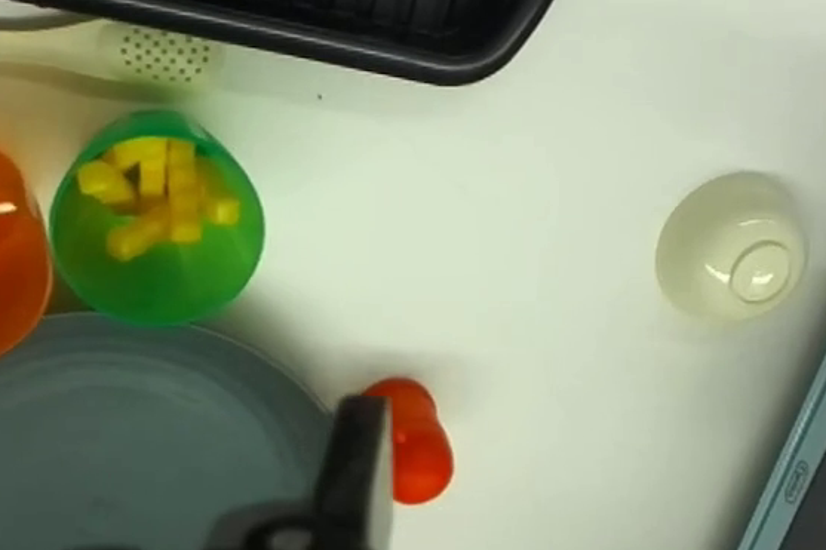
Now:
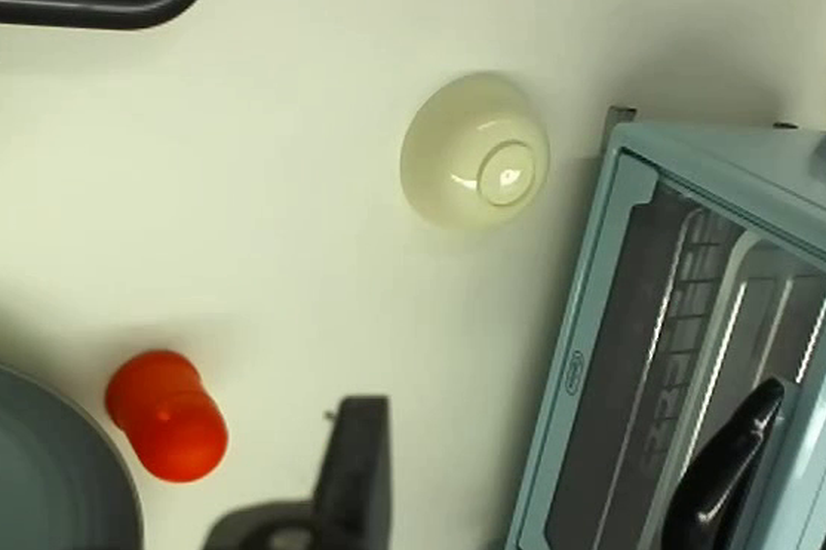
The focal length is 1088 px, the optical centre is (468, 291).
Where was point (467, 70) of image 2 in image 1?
[739, 168]
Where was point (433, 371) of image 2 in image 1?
[655, 450]
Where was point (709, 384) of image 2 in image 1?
out of view
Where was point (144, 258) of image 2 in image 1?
[410, 292]
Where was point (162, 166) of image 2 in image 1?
[442, 212]
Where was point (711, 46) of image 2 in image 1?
out of view
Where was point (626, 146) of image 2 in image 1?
out of view
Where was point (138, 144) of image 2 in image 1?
[426, 189]
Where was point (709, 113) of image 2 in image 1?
out of view
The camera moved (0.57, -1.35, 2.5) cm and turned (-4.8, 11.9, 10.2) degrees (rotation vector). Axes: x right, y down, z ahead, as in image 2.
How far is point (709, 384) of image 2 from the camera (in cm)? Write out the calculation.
Match in image 1: out of view, so can't triangulate
Depth by eye ≈ 55.9 cm
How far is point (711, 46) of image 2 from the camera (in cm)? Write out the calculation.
Match in image 1: out of view, so can't triangulate
Depth by eye ≈ 61.2 cm
